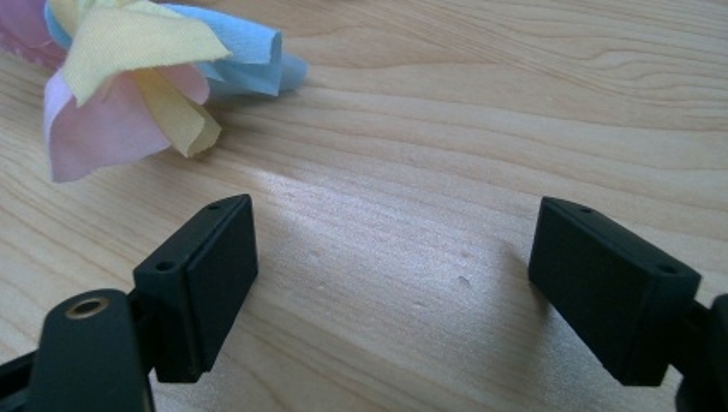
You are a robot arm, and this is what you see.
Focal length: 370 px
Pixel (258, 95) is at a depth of 13.1 cm.
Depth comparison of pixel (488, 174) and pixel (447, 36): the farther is pixel (447, 36).
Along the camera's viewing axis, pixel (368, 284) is 10.0 cm out.
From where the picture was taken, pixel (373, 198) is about 11.2 cm away.
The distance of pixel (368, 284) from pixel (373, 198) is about 2.6 cm.
